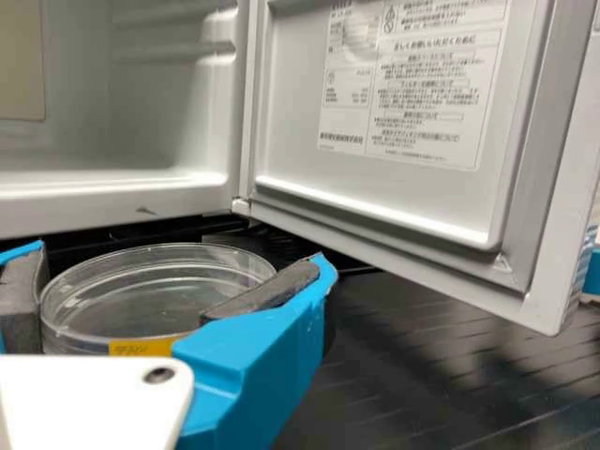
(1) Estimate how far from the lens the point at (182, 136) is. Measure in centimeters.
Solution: I'd say 53.5 centimeters.
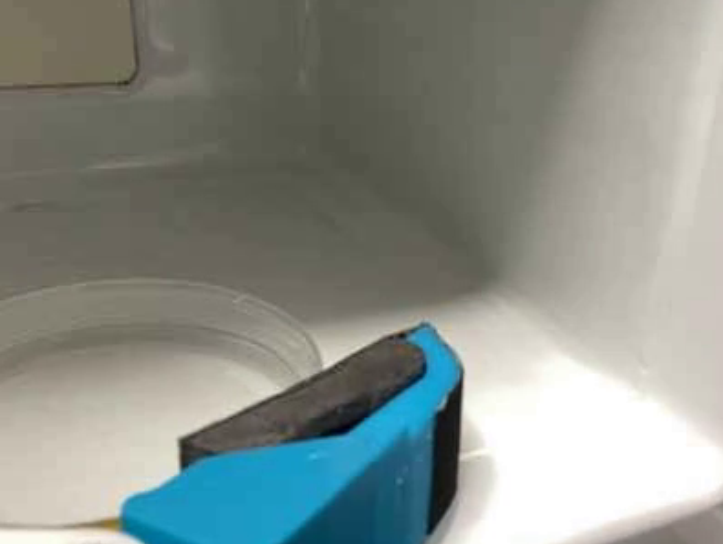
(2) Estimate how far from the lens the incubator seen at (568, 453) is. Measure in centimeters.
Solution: I'd say 21.3 centimeters.
